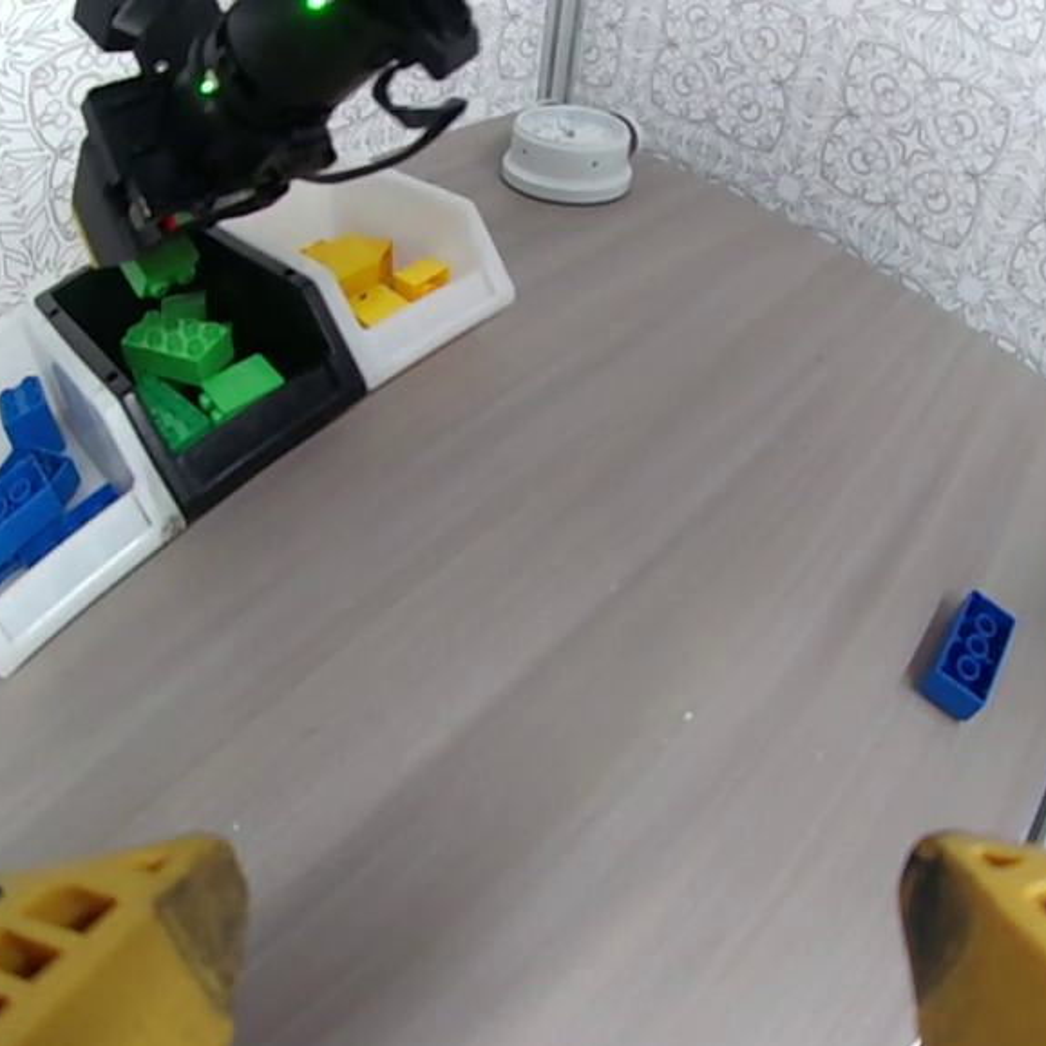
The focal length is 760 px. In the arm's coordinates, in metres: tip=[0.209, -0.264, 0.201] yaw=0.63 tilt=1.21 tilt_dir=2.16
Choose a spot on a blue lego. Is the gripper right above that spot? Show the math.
Blue lego: at (963, 677)
Going straight down, the gripper lands at: (507, 1006)
Gap right in the image ~ 0.212 m
Gap up in the image ~ 0.134 m
Image right, in the arm's axes = (cos(yaw), sin(yaw)) = (cos(0.63), sin(0.63)) = (0.808, 0.589)
Image up, in the arm's axes = (-sin(yaw), cos(yaw)) = (-0.589, 0.808)
Move = gap right * image right + gap up * image up = 0.212 * (0.808, 0.589) + 0.134 * (-0.589, 0.808) = (0.092, 0.233) m
Target = tip + move = (0.209, -0.264) + (0.092, 0.233) = (0.301, -0.031) m
Distance to move = sqrt(0.092**2 + 0.233**2) = 0.251 m
Lined up (within 0.02 m)? 0.251 >= 0.02, so no
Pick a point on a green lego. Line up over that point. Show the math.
Green lego: at (248, 380)
Going straight down, the gripper lands at: (507, 1006)
Gap right in the image ~ -0.152 m
Gap up in the image ~ 0.283 m
Image right, in the arm's axes = (cos(yaw), sin(yaw)) = (cos(0.63), sin(0.63)) = (0.808, 0.589)
Image up, in the arm's axes = (-sin(yaw), cos(yaw)) = (-0.589, 0.808)
Move = gap right * image right + gap up * image up = -0.152 * (0.808, 0.589) + 0.283 * (-0.589, 0.808) = (-0.290, 0.139) m
Target = tip + move = (0.209, -0.264) + (-0.290, 0.139) = (-0.081, -0.125) m
Distance to move = sqrt((-0.290)**2 + 0.139**2) = 0.322 m
Lined up to begin with (within 0.02 m)? 0.322 >= 0.02, so no
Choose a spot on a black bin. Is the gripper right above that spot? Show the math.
Black bin: at (274, 306)
Going straight down, the gripper lands at: (507, 1006)
Gap right in the image ~ -0.146 m
Gap up in the image ~ 0.322 m
Image right, in the arm's axes = (cos(yaw), sin(yaw)) = (cos(0.63), sin(0.63)) = (0.808, 0.589)
Image up, in the arm's axes = (-sin(yaw), cos(yaw)) = (-0.589, 0.808)
Move = gap right * image right + gap up * image up = -0.146 * (0.808, 0.589) + 0.322 * (-0.589, 0.808) = (-0.308, 0.174) m
Target = tip + move = (0.209, -0.264) + (-0.308, 0.174) = (-0.099, -0.090) m
Distance to move = sqrt((-0.308)**2 + 0.174**2) = 0.354 m
Lined up (within 0.02 m)? 0.354 >= 0.02, so no
